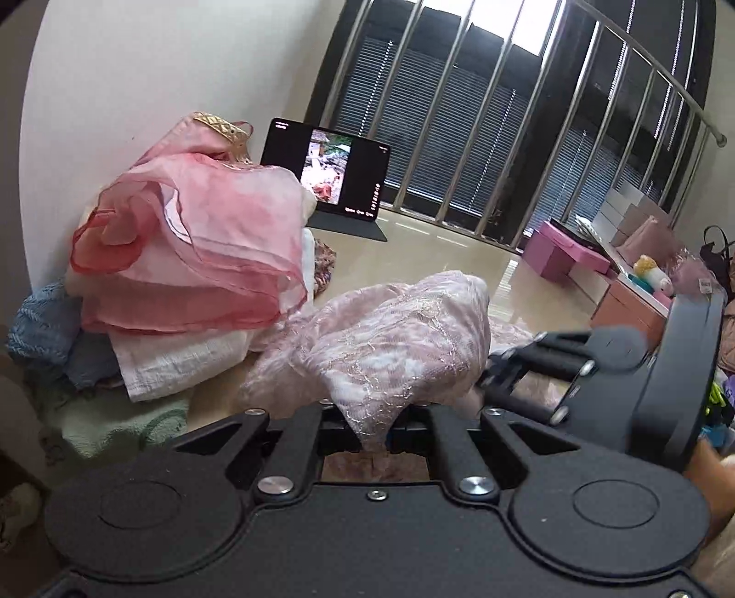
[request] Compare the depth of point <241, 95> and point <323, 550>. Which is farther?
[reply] point <241, 95>
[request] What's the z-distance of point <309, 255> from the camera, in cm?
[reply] 43.1 cm
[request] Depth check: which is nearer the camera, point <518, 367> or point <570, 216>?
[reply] point <518, 367>
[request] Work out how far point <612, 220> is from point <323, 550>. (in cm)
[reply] 111.1 cm
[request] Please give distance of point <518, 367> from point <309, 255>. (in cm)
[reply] 29.4 cm
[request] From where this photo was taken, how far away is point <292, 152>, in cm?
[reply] 70.4 cm
